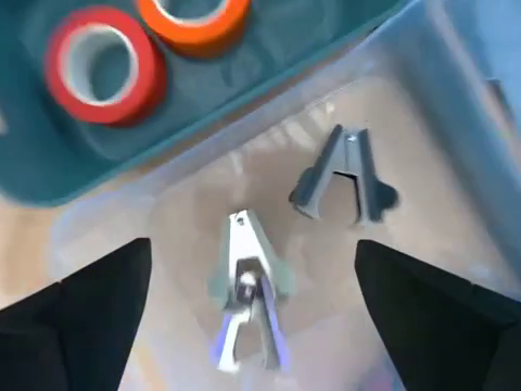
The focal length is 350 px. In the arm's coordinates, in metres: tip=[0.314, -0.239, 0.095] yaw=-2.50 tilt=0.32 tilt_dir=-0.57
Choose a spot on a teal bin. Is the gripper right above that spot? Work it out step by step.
Teal bin: pixel (53, 155)
Where the gripper would land: (261, 214)
Offset right in the picture: about -0.111 m
Offset up in the picture: about 0.033 m
Picture right, in the arm's axes = (cos(yaw), sin(yaw)) = (cos(-2.50), sin(-2.50)) = (-0.801, -0.598)
Picture up, in the arm's axes = (-sin(yaw), cos(yaw)) = (0.598, -0.801)
Move = offset right * picture right + offset up * picture up = -0.111 * (-0.801, -0.598) + 0.033 * (0.598, -0.801) = (0.109, 0.040) m
New position = tip + move = (0.314, -0.239) + (0.109, 0.040) = (0.423, -0.199) m
Distance to move = sqrt(0.109^2 + 0.040^2) = 0.116 m
Lined up (within 0.02 m)? 0.116 >= 0.02, so no
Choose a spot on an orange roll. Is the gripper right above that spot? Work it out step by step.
Orange roll: pixel (200, 37)
Where the gripper would land: (261, 214)
Offset right in the picture: about -0.033 m
Offset up in the picture: about 0.096 m
Picture right, in the arm's axes = (cos(yaw), sin(yaw)) = (cos(-2.50), sin(-2.50)) = (-0.801, -0.598)
Picture up, in the arm's axes = (-sin(yaw), cos(yaw)) = (0.598, -0.801)
Move = offset right * picture right + offset up * picture up = -0.033 * (-0.801, -0.598) + 0.096 * (0.598, -0.801) = (0.084, -0.057) m
New position = tip + move = (0.314, -0.239) + (0.084, -0.057) = (0.398, -0.296) m
Distance to move = sqrt(0.084^2 + (-0.057)^2) = 0.102 m
Lined up (within 0.02 m)? 0.102 >= 0.02, so no
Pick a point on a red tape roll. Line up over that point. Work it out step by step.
Red tape roll: pixel (99, 27)
Where the gripper would land: (261, 214)
Offset right in the picture: about -0.089 m
Offset up in the picture: about 0.104 m
Picture right, in the arm's axes = (cos(yaw), sin(yaw)) = (cos(-2.50), sin(-2.50)) = (-0.801, -0.598)
Picture up, in the arm's axes = (-sin(yaw), cos(yaw)) = (0.598, -0.801)
Move = offset right * picture right + offset up * picture up = -0.089 * (-0.801, -0.598) + 0.104 * (0.598, -0.801) = (0.133, -0.030) m
New position = tip + move = (0.314, -0.239) + (0.133, -0.030) = (0.447, -0.269) m
Distance to move = sqrt(0.133^2 + (-0.030)^2) = 0.136 m
Lined up before the move (within 0.02 m)? 0.136 >= 0.02, so no
